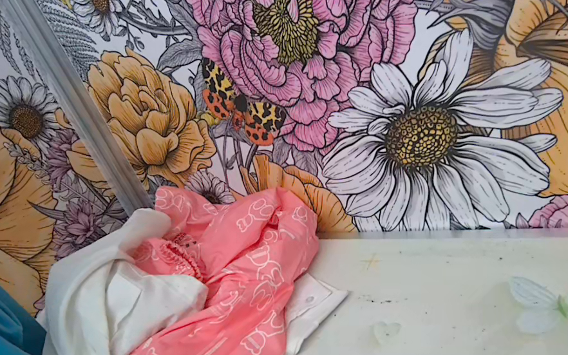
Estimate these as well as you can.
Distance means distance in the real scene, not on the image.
What's the distance between the spot at (539, 334) and the spot at (225, 117)? Reply in plain English. Around 55.1 centimeters.
Is there a wall post in view? yes
Estimate depth: the spot at (397, 22). Reply in plain English. Roughly 53.2 centimeters.
